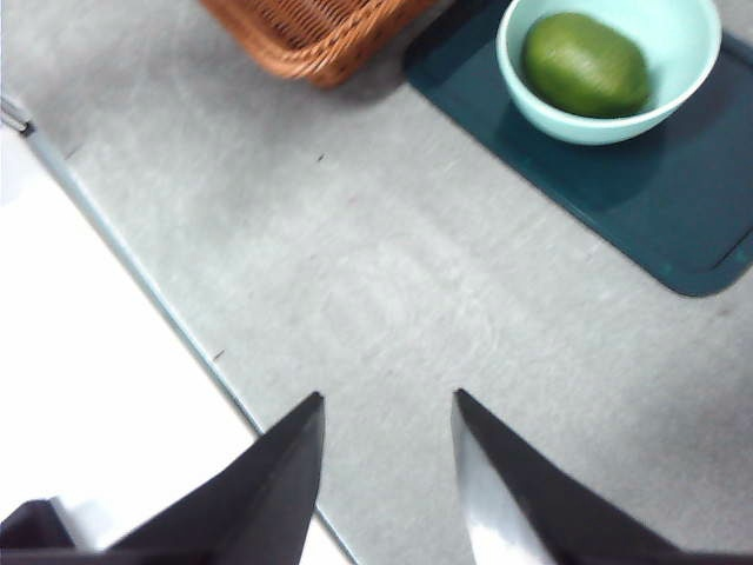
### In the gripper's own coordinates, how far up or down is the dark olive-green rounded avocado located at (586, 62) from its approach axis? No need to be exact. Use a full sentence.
The gripper's vertical error to the dark olive-green rounded avocado located at (586, 62), expressed in its own frame, is 8 cm up.

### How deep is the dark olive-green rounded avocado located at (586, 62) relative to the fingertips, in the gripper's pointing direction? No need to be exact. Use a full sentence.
Ignoring sideways offset, the dark olive-green rounded avocado located at (586, 62) is ahead of the fingertips along the tool axis by 24 cm.

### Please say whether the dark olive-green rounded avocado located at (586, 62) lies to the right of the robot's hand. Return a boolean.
True

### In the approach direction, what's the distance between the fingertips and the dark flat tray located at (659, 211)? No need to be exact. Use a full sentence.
Depth-wise, along the approach, the dark flat tray located at (659, 211) lies in front of the fingers by 22 cm.

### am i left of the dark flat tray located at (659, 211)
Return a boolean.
True

